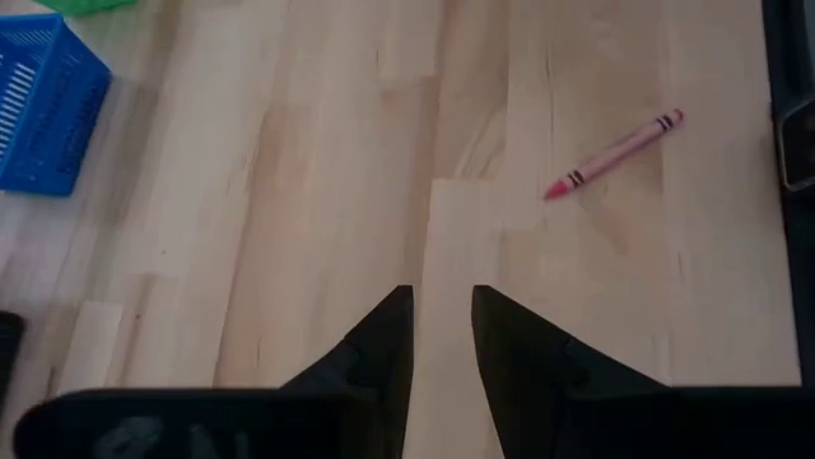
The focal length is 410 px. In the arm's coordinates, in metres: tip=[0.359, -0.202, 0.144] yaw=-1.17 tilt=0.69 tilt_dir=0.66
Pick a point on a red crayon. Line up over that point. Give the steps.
Red crayon: pixel (652, 131)
Going straight down, the gripper lands at: (479, 341)
Offset right in the picture ≈ 0.110 m
Offset up in the picture ≈ 0.119 m
Picture right, in the arm's axes = (cos(yaw), sin(yaw)) = (cos(-1.17), sin(-1.17)) = (0.390, -0.921)
Picture up, in the arm's axes = (-sin(yaw), cos(yaw)) = (0.921, 0.390)
Move = offset right × picture right + offset up × picture up = 0.110 × (0.390, -0.921) + 0.119 × (0.921, 0.390) = (0.152, -0.055) m
New position = tip + move = (0.359, -0.202) + (0.152, -0.055) = (0.511, -0.257) m
Length of the move = √(0.152² + (-0.055)²) = 0.162 m
Lined up to begin with (within 0.02 m)? 0.162 ≥ 0.02, so no
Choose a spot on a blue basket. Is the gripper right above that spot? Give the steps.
Blue basket: pixel (55, 77)
Going straight down, the gripper lands at: (479, 341)
Offset right in the picture ≈ -0.322 m
Offset up in the picture ≈ 0.204 m
Picture right, in the arm's axes = (cos(yaw), sin(yaw)) = (cos(-1.17), sin(-1.17)) = (0.390, -0.921)
Picture up, in the arm's axes = (-sin(yaw), cos(yaw)) = (0.921, 0.390)
Move = offset right × picture right + offset up × picture up = -0.322 × (0.390, -0.921) + 0.204 × (0.921, 0.390) = (0.062, 0.376) m
New position = tip + move = (0.359, -0.202) + (0.062, 0.376) = (0.421, 0.174) m
Length of the move = √(0.062² + 0.376²) = 0.381 m
Lined up (within 0.02 m)? 0.381 ≥ 0.02, so no
